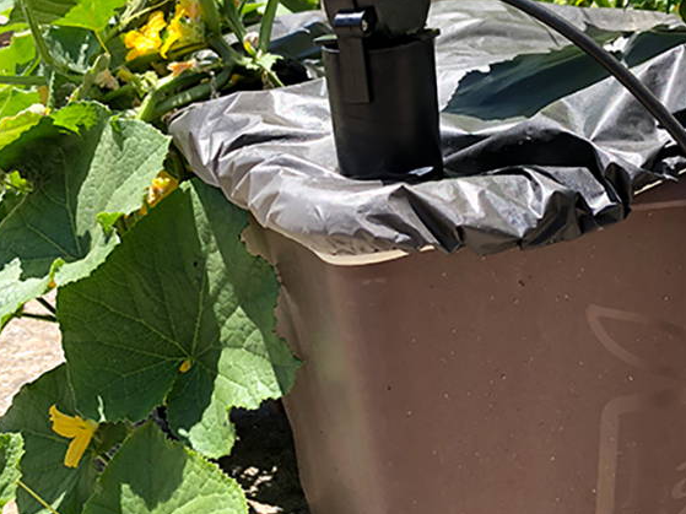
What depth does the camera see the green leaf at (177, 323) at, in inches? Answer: 44.9 in.
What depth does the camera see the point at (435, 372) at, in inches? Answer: 36.9 in.
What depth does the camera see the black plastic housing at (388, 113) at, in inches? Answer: 35.7 in.
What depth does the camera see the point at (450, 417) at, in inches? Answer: 37.3 in.
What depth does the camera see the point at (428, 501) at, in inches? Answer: 37.9 in.
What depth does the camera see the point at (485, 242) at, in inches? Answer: 33.6 in.
